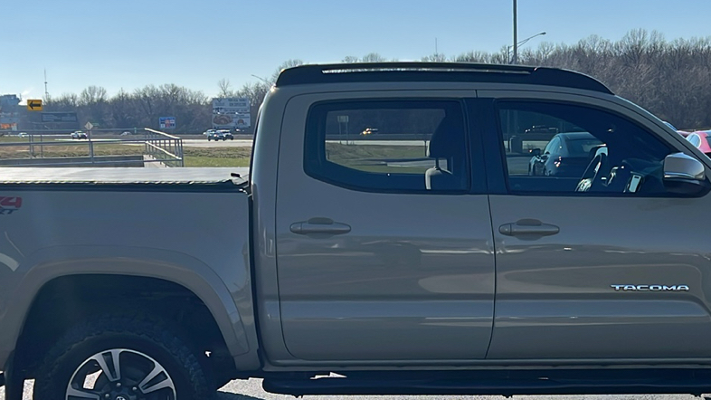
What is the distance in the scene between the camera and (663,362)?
188 inches

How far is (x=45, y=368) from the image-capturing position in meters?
4.87

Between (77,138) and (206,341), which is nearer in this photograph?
(206,341)

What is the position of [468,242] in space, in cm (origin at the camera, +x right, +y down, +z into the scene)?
(54, 21, 467)

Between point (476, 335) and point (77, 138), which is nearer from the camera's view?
point (476, 335)

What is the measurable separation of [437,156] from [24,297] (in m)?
2.13

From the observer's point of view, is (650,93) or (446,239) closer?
(446,239)

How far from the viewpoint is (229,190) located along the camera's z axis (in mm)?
4868

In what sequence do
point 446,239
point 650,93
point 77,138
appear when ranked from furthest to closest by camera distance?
1. point 650,93
2. point 77,138
3. point 446,239

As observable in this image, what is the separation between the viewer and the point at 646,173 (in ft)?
15.7

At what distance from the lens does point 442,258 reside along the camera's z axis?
4684 millimetres

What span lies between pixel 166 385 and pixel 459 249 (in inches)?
63.6

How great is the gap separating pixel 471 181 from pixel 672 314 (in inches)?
46.6

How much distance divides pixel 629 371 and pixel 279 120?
2.16 metres

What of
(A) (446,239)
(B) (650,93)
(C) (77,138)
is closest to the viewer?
(A) (446,239)

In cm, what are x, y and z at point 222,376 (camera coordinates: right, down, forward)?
(-70, 94, 523)

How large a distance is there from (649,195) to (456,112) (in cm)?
105

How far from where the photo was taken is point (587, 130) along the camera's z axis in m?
4.93

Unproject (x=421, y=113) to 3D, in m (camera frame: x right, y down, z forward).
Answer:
(0.34, -0.44, 4.99)

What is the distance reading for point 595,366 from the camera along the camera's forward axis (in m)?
4.81

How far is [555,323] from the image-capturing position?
185 inches

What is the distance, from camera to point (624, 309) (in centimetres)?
468

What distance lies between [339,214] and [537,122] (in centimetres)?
113
